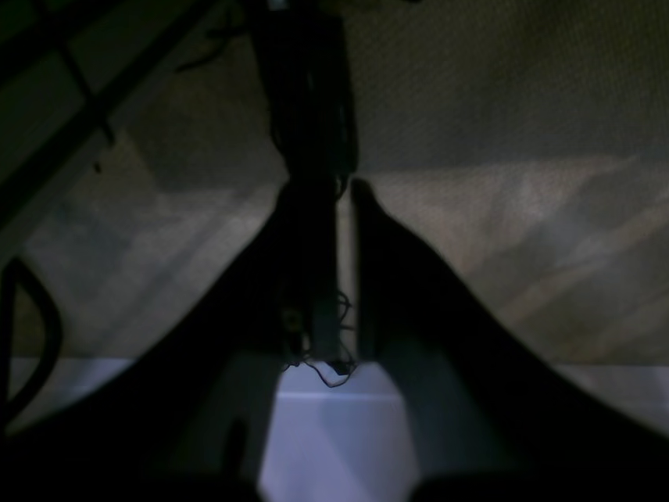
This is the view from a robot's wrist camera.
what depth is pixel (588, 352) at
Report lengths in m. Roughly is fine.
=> The camera is 1.03 m from pixel (588, 352).
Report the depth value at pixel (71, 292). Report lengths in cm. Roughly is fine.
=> Roughly 106 cm.
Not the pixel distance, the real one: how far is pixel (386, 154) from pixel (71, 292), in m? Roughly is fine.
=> It's about 0.86 m.
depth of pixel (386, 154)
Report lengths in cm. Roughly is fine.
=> It's about 69 cm away.
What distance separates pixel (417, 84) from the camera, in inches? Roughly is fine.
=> Around 23 in.
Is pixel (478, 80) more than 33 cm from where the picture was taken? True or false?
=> true
